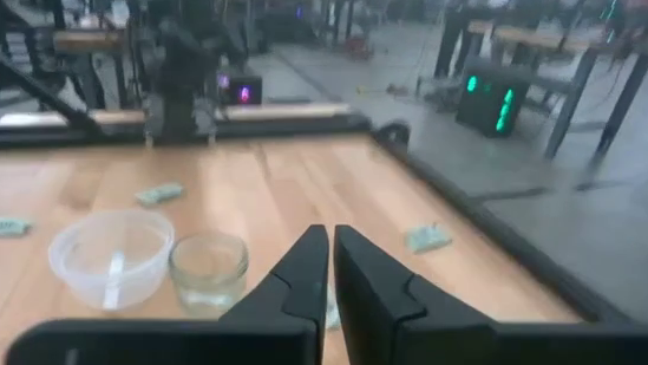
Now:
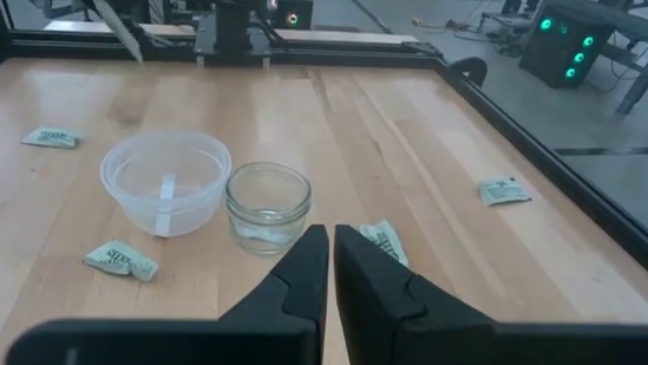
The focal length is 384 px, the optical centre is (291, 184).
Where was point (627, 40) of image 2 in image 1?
[542, 93]
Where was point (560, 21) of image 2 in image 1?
[483, 81]
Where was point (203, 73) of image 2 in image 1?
[152, 154]
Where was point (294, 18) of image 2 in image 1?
[246, 93]
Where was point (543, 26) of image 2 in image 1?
[470, 86]
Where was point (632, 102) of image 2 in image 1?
[555, 145]
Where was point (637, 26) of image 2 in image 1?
[547, 81]
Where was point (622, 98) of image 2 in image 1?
[547, 143]
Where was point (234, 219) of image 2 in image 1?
[179, 287]
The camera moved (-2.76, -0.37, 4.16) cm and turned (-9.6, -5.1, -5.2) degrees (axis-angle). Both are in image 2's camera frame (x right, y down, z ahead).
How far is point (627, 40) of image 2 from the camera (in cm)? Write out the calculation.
In image 1: (542, 93)
Lens distortion: small
Corrected for the turn = (542, 93) rotated by (9.6, 5.1, 5.2) degrees = (621, 41)
Shift in x = 621 - 627 = -6 px, too small to triangulate
Depth ~ 293.6 cm
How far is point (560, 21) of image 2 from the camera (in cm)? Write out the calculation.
In image 1: (483, 81)
Lens distortion: small
Corrected for the turn = (483, 81) rotated by (9.6, 5.1, 5.2) degrees = (554, 22)
Shift in x = 554 - 560 = -6 px, too small to triangulate
Depth ~ 297.3 cm
